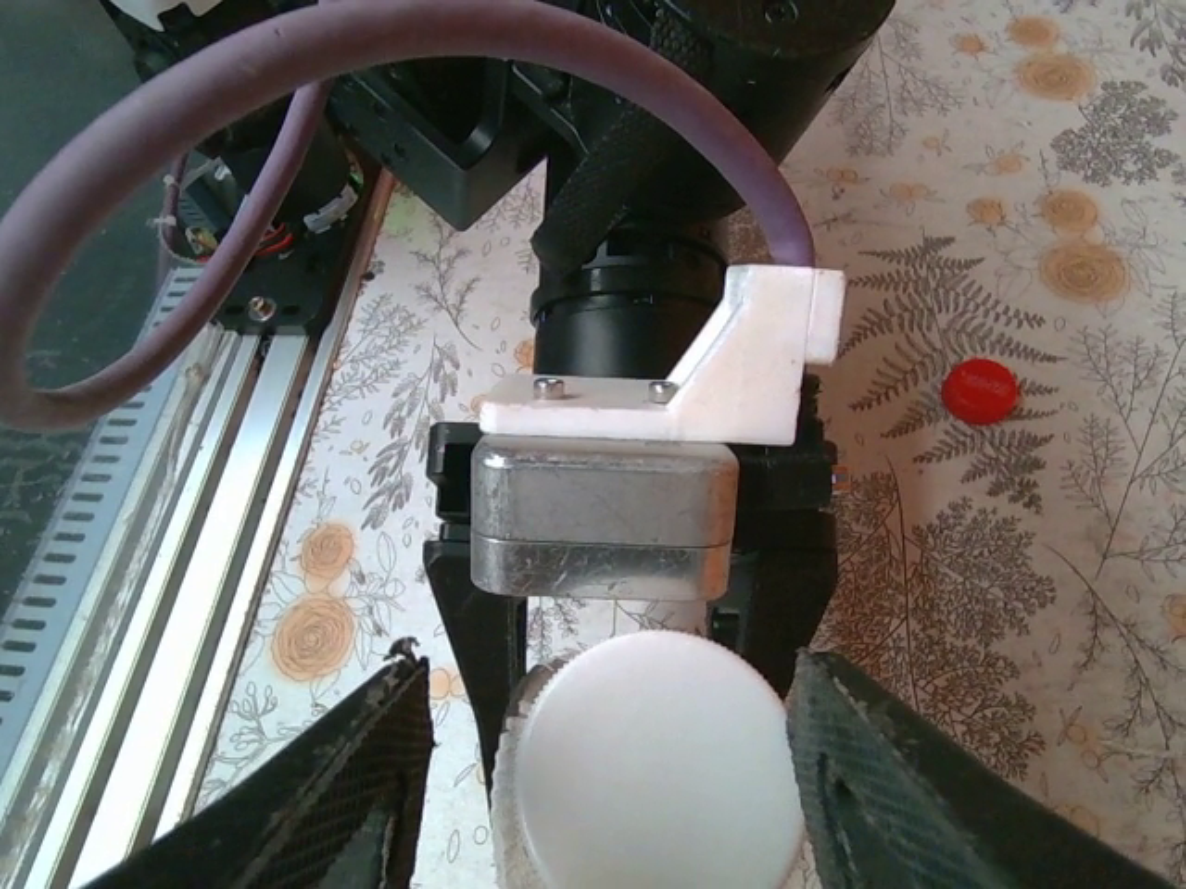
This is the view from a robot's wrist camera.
> To make the round white plastic cap located at <653, 760> bump the small round red plastic cap located at <983, 389> by a sideways shove, should the shove go rightward or leftward, as the camera sees it?
A) rightward
B) leftward
A) rightward
> If a strip of tape covers one side edge of the picture far enough to hide the round white plastic cap located at <653, 760> but not the small round red plastic cap located at <983, 389>, which edge is it on: left or right?
A) left
B) right
A) left
> Someone says the round white plastic cap located at <653, 760> is nearer to the camera than the small round red plastic cap located at <983, 389>. Are they right?
A) yes
B) no
A) yes
